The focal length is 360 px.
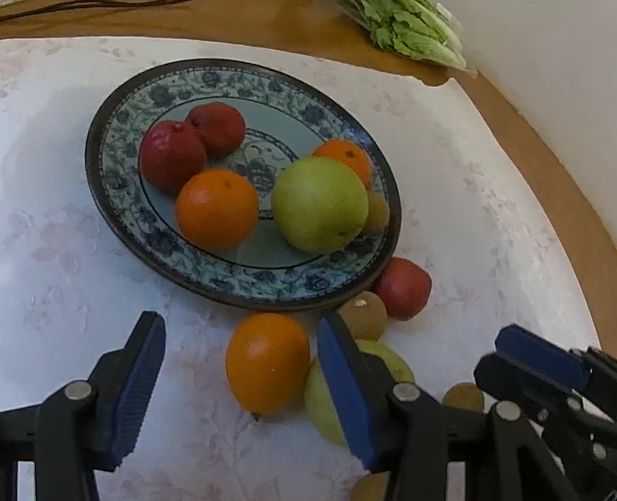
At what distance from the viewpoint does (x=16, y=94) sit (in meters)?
0.157

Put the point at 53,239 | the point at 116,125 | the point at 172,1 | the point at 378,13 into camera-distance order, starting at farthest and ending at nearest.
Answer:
1. the point at 378,13
2. the point at 172,1
3. the point at 116,125
4. the point at 53,239

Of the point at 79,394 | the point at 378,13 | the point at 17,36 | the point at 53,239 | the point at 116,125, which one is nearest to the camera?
the point at 79,394

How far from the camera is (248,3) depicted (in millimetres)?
346

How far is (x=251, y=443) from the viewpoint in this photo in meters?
0.129

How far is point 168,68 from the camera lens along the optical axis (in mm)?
192

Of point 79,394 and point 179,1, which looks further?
point 179,1

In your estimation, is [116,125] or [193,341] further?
[116,125]

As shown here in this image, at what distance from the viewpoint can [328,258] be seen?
0.598 feet

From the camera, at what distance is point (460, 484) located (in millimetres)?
156

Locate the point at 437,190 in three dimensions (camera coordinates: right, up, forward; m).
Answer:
(0.104, 0.045, 0.271)

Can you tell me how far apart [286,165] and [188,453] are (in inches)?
6.32

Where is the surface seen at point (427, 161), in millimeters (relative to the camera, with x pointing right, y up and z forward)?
(102, 72, 286)

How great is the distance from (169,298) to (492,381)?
14.5 cm

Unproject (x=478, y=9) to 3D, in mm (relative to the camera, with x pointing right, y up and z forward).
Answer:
(354, 441, 522)

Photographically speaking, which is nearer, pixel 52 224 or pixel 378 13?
pixel 52 224

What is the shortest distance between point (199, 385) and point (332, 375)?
59 mm

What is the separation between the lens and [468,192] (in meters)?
0.288

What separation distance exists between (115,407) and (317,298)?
0.103 metres

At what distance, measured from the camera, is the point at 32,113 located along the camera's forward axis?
0.156m

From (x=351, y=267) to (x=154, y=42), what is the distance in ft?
0.786

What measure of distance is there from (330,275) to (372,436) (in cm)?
10.6

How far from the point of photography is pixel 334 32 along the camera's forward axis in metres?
0.384
